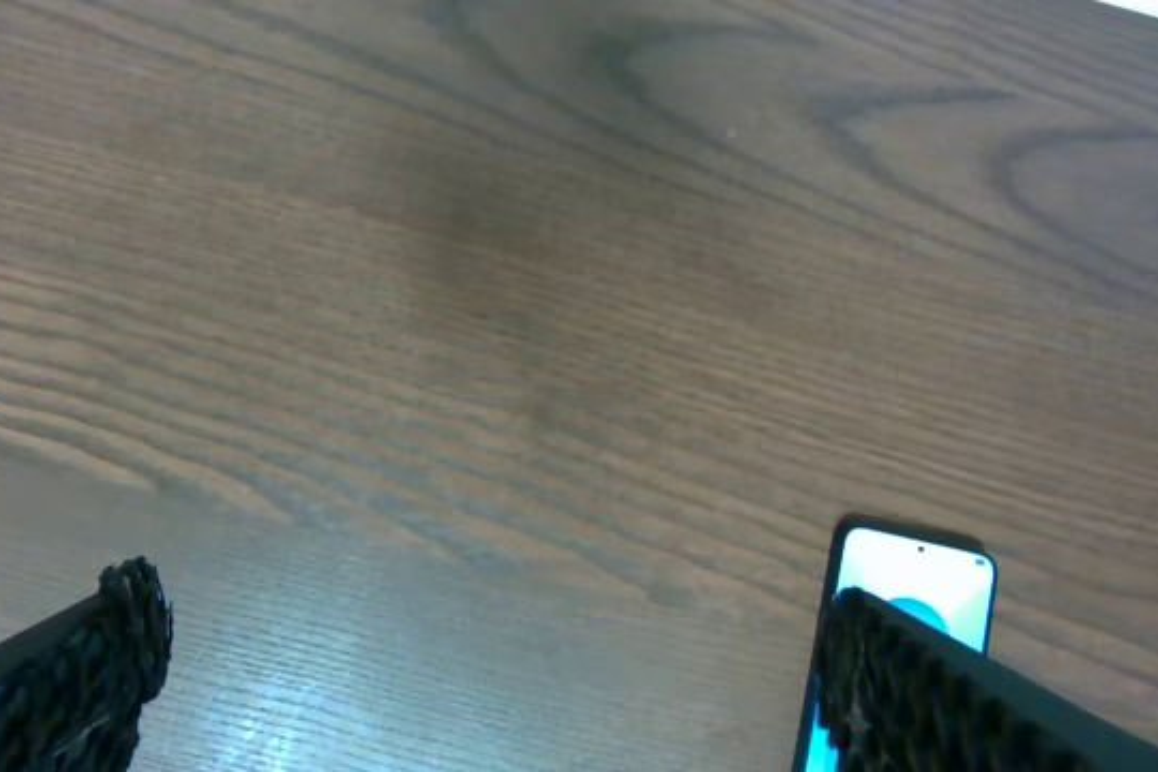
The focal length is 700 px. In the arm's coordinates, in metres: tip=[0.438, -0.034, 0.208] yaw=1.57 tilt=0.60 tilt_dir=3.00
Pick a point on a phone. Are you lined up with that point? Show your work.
Phone: at (923, 567)
Spot straight below the gripper: (439, 529)
Offset right in the picture ≈ 0.222 m
Offset up in the picture ≈ -0.015 m
Picture right, in the arm's axes = (cos(yaw), sin(yaw)) = (cos(1.57), sin(1.57)) = (0.001, 1.000)
Picture up, in the arm's axes = (-sin(yaw), cos(yaw)) = (-1.000, 0.001)
Move = offset right · picture right + offset up · picture up = 0.222 · (0.001, 1.000) + (-0.015) · (-1.000, 0.001) = (0.015, 0.222) m
New position = tip + move = (0.438, -0.034) + (0.015, 0.222) = (0.453, 0.188) m
Distance to move = √(0.015² + 0.222²) = 0.223 m
Lined up (within 0.02 m)? 0.223 ≥ 0.02, so no
